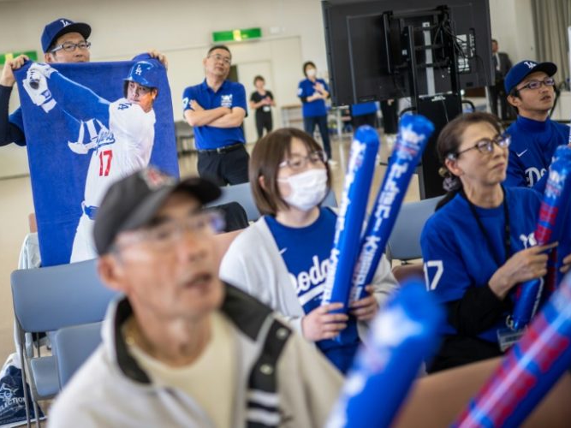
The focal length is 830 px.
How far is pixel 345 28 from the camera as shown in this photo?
537 cm

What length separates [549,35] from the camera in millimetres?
16558

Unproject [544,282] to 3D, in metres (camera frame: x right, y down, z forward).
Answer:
(0.82, 0.22, 2.64)

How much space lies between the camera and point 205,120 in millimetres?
6369

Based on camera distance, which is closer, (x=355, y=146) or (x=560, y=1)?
(x=355, y=146)

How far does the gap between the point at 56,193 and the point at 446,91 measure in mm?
2813

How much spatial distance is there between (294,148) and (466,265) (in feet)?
2.29

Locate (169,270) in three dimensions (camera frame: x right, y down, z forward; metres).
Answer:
(-0.20, 0.10, 1.44)

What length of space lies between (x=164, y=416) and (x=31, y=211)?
1206 centimetres

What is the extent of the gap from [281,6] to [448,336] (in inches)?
751

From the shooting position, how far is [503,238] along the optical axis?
2819mm

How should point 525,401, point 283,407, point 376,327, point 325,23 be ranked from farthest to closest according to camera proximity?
point 325,23 > point 283,407 > point 525,401 > point 376,327

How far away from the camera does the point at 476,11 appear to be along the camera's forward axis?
5753 millimetres

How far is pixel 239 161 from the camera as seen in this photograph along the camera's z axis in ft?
21.3

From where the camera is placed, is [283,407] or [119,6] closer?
[283,407]

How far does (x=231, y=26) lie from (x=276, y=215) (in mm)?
18772

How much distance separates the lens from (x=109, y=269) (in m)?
1.52

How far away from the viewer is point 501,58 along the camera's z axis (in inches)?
670

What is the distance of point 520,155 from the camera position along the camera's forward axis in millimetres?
4099

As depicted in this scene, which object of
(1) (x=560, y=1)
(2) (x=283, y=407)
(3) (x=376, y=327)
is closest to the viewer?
(3) (x=376, y=327)

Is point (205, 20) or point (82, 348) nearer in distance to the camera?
point (82, 348)

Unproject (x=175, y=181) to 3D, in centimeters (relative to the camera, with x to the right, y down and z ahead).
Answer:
(-20, -6, 153)

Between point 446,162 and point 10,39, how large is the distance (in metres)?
18.5
